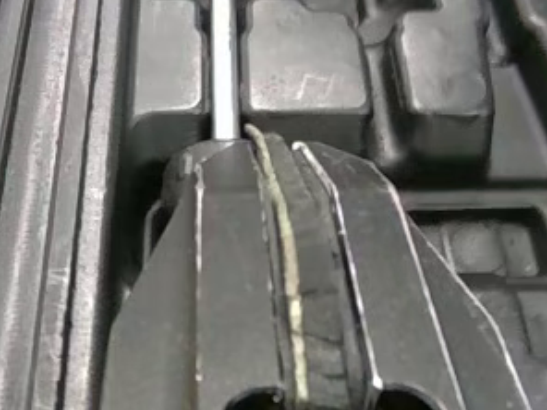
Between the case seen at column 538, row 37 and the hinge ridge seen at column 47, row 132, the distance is 8.4 cm.
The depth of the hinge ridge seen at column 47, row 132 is 10.3 cm.
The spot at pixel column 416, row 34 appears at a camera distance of 12.6 cm.
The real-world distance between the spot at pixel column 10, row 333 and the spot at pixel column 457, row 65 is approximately 8.2 cm.
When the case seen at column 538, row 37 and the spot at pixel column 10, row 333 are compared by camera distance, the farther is the case seen at column 538, row 37.
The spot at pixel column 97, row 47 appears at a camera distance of 11.3 cm.
